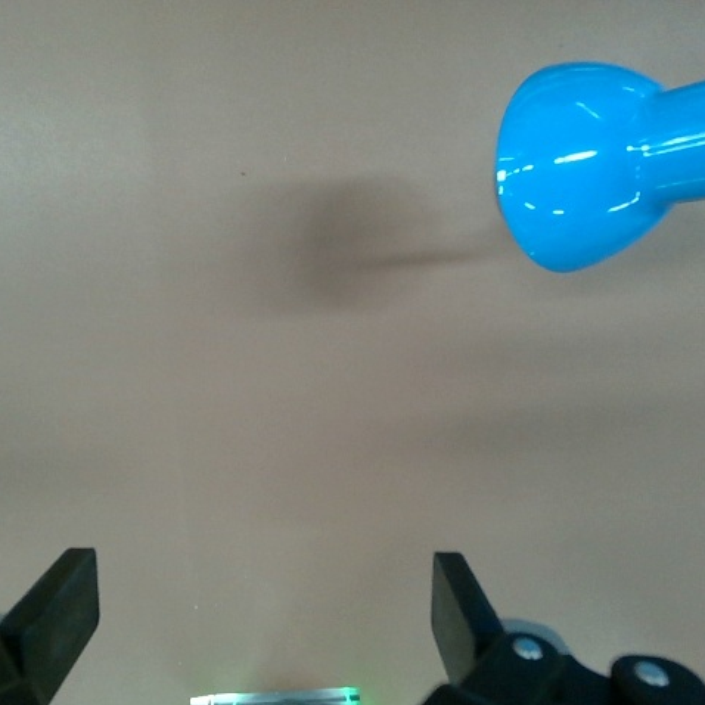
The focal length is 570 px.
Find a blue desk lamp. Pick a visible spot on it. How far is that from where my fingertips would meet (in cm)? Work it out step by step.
Where the fingertips would meet: at (269, 564), depth ≈ 16.4 cm
Blue desk lamp: at (601, 148), depth ≈ 28.4 cm
Forward = object depth − fingertip depth = 28.4 − 16.4 = 12.0 cm
Right of the fingertips ≈ 15.8 cm
Down from the fingertips ≈ -16.4 cm
Straight-line distance = √(forward² + right² + down²) = √(12.0² + 15.8² + (-16.4)²) = 25.7 cm
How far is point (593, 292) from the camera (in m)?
0.57
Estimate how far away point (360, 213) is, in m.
0.54
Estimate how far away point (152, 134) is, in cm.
52.1
